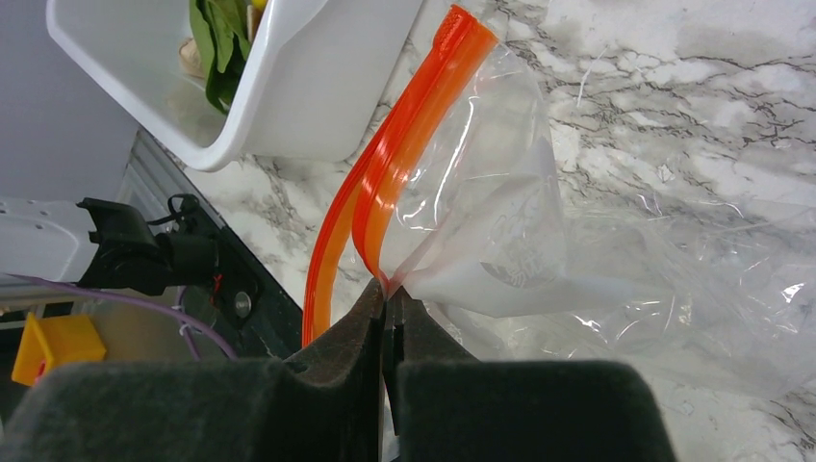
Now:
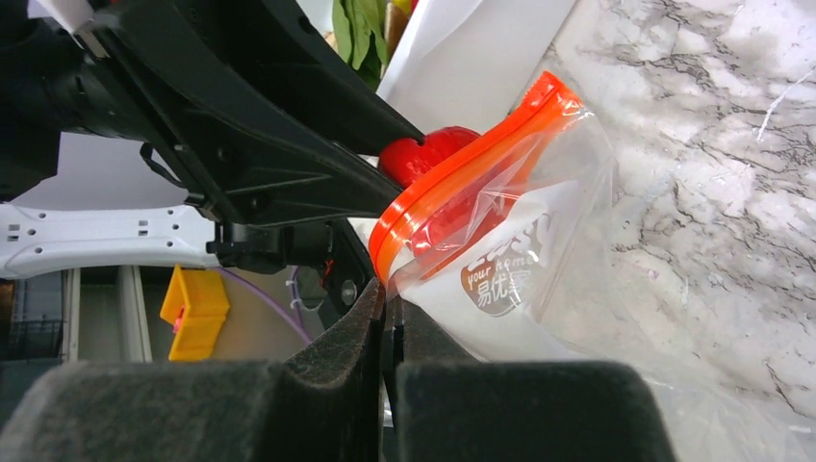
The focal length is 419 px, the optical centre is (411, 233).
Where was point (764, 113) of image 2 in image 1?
[579, 84]
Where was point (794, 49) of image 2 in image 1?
[591, 32]
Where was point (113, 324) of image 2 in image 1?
out of view
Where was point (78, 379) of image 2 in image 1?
on the gripper
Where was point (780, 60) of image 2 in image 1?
[584, 41]
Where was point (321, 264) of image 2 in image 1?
[209, 280]
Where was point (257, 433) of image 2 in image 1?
on the gripper
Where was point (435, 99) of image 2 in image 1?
[302, 89]
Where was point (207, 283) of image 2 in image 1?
[73, 331]
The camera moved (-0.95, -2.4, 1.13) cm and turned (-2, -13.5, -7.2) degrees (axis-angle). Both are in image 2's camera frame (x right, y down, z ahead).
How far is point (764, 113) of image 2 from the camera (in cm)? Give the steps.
In image 1: (579, 84)
Lens distortion: small
Corrected for the turn = (579, 84) rotated by (2, 13.5, 7.2) degrees = (734, 77)
Disparity in y = 77 - 113 = -36 px
Pixels from centre = 77 - 233 = -156 px
Depth = (focal length × move down - pixels from centre × move ahead) / disparity = (419 × (-2.4) - (-156) × 1.13) / (-36) = (-1005.6 - (-176.28)) / (-36) = -829.32 / (-36) = 23.0 cm
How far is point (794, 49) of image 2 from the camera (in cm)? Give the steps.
In image 1: (591, 32)
Lens distortion: small
Corrected for the turn = (591, 32) rotated by (2, 13.5, 7.2) degrees = (760, 16)
Disparity in x = 760 - 794 = -34 px
Pixels from centre = 760 - 411 = 349 px
Depth = (focal length × move right - pixels from centre × move ahead) / disparity = (419 × (-0.95) - 349 × 1.13) / (-34) = (-398.05 - 394.37) / (-34) = -792.42 / (-34) = 23.3 cm
